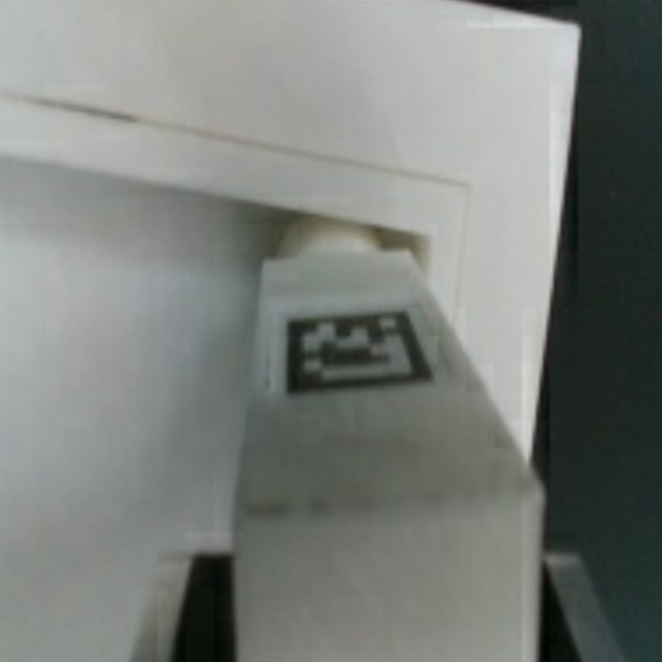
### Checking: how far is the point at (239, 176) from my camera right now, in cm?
11.7

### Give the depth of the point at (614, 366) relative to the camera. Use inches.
6.2

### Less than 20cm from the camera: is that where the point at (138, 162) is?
yes

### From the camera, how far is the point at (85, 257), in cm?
14.6

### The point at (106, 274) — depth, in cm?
14.7

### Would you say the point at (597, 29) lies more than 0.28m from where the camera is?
no

